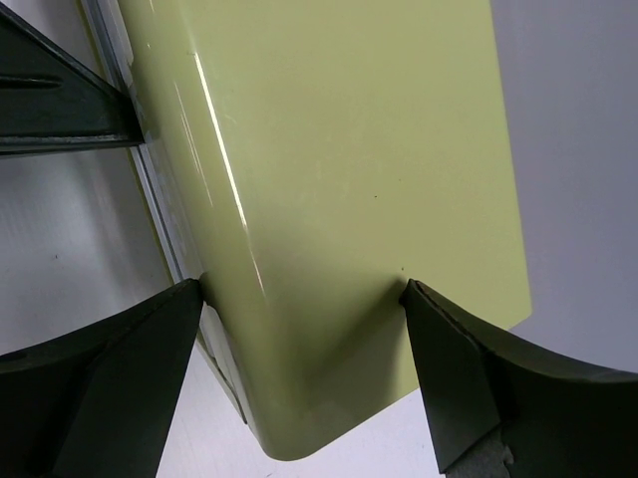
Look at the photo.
Less than 70 mm between the lens and the point at (466, 61)? (Y/N) -> N
How far is the point at (528, 349) from me, looking through this camera? [mm] Just the number. -> 83
I'm trying to tell which is farther from the camera, the point at (480, 336) or the point at (238, 225). -> point at (238, 225)
How much distance separates the camera from the point at (591, 419)? [mm] Just the number. -> 51
For my depth test, please say which of the point at (315, 308) and the point at (509, 370) is the farther object. -> point at (315, 308)
Measure the straight-line distance from the point at (466, 61) to the point at (591, 419). [mm] Just the number. -> 141
